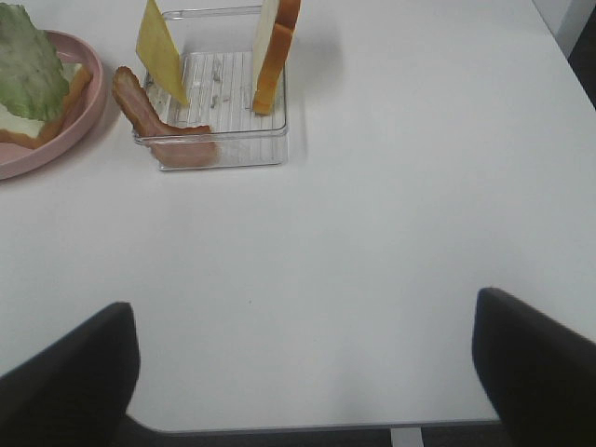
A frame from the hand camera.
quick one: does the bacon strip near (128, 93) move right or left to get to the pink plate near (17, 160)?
left
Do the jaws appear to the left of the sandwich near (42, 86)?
no
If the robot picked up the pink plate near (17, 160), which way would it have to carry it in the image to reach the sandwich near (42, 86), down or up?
up
